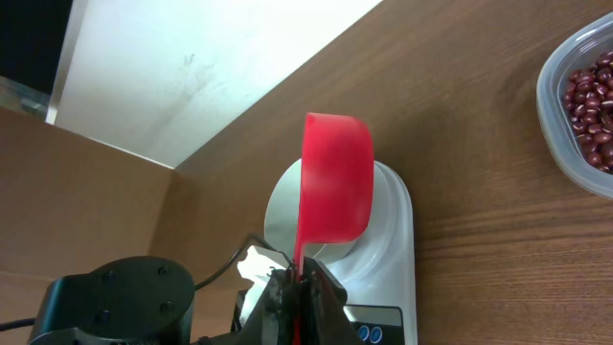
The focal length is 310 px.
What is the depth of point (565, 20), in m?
0.273
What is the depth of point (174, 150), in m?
0.974
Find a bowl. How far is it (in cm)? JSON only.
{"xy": [588, 43], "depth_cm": 18.8}
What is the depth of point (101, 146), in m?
0.967
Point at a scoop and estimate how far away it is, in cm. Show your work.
Pixel: (337, 177)
Edge pixels: (299, 194), (372, 200)
Size in pixels = √((372 − 299)² + (200 − 194)²) = 73 px
Actual size ≈ 2.6 cm
Distance = focal length × actual size ÷ size in pixels = 310 × 2.6 ÷ 73 = 11.0 cm
